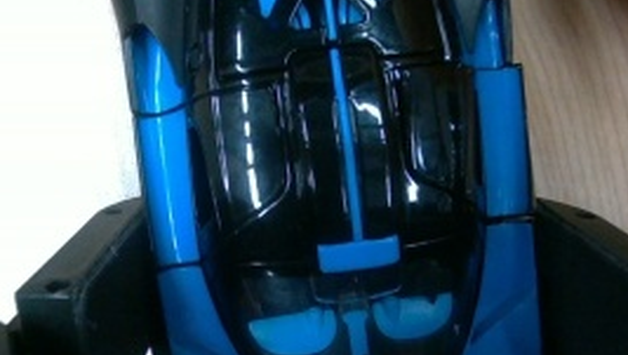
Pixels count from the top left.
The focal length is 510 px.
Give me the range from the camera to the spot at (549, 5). It's roughly 11.2 centimeters from the lens.
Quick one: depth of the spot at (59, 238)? The depth is 9.9 centimeters.
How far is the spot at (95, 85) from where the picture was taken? That's 10.1 centimeters.
